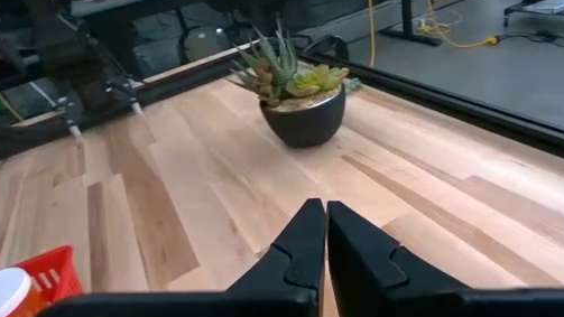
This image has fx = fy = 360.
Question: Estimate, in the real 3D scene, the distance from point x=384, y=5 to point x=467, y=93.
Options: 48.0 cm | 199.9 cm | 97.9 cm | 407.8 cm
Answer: 199.9 cm

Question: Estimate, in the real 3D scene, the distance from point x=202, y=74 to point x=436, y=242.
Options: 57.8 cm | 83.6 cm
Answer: 57.8 cm

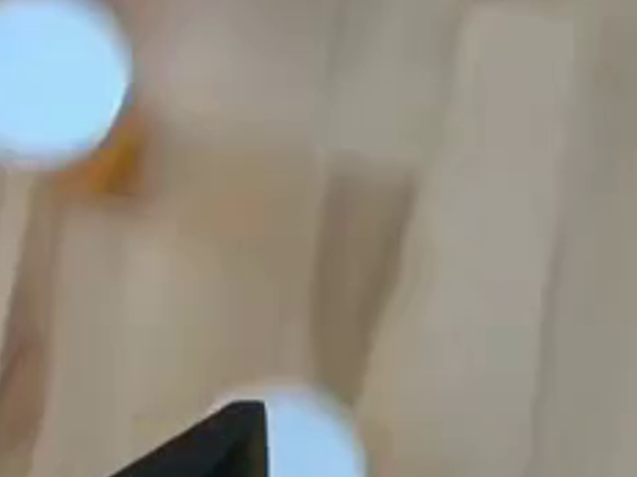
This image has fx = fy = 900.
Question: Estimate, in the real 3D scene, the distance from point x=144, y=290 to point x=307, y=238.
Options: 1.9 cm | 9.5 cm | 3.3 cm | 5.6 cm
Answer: 5.6 cm

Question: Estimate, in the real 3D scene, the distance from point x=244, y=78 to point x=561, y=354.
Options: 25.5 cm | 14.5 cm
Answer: 14.5 cm

